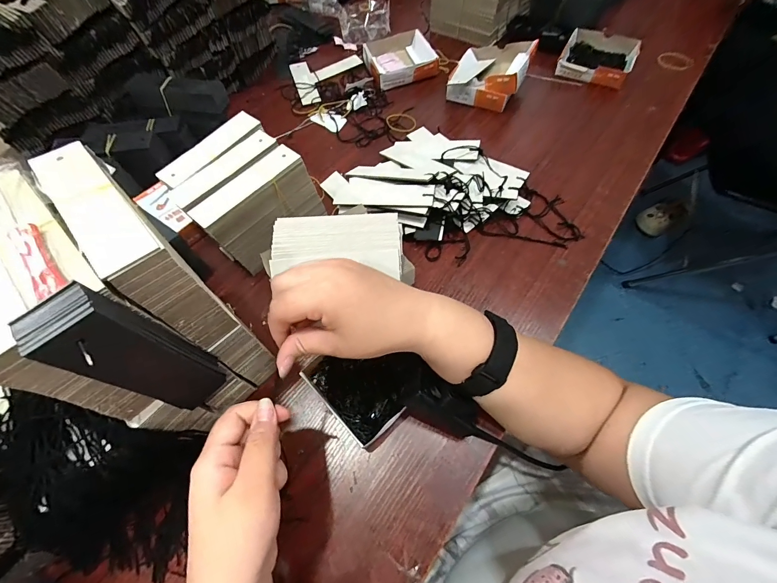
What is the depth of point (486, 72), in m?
0.535
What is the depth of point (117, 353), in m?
0.194
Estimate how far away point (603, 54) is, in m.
0.591
